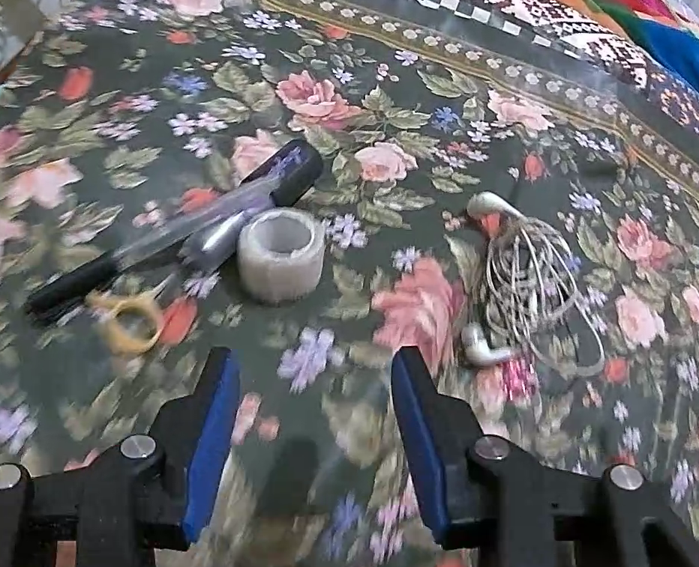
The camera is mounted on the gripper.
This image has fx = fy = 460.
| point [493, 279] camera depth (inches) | 10.0 |
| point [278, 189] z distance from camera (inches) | 8.5 |
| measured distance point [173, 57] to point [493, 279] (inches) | 9.3 |
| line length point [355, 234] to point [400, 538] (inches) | 5.9 |
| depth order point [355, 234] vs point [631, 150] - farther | point [631, 150] |
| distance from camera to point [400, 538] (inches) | 7.3 |
